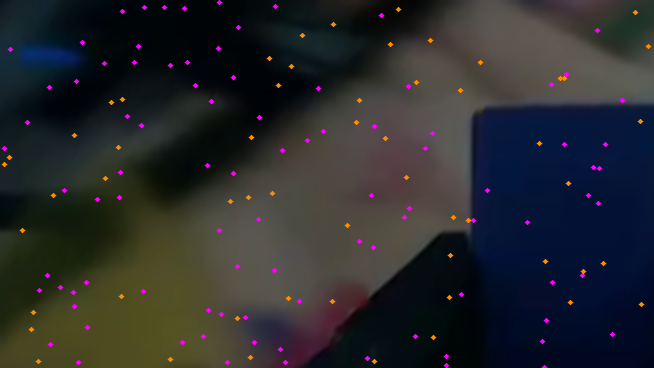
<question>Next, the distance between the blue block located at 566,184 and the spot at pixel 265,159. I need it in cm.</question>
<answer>49.3 cm.</answer>
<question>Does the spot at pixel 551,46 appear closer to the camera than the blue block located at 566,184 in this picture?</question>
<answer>No.</answer>
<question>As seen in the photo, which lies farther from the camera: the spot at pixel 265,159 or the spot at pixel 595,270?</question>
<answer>The spot at pixel 265,159.</answer>
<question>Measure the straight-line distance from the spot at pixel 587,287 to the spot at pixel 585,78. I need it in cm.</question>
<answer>37.0 cm.</answer>
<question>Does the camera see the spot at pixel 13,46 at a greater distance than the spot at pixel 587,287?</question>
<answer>Yes.</answer>
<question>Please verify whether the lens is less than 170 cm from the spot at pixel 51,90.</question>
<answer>Yes.</answer>
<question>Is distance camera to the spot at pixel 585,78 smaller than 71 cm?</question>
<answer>Yes.</answer>
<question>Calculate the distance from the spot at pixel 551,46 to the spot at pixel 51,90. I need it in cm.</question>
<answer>53.6 cm.</answer>
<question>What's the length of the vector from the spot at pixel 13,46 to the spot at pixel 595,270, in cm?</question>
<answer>98.3 cm.</answer>
